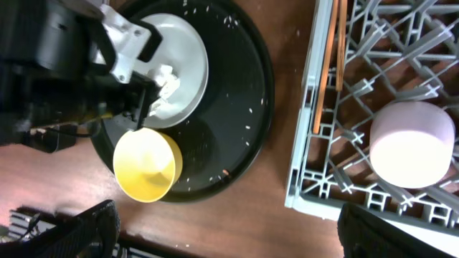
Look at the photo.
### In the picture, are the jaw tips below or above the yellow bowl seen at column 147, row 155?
below

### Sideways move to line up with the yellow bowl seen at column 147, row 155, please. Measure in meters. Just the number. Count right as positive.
-0.147

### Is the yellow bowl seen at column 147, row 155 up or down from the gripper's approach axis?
down

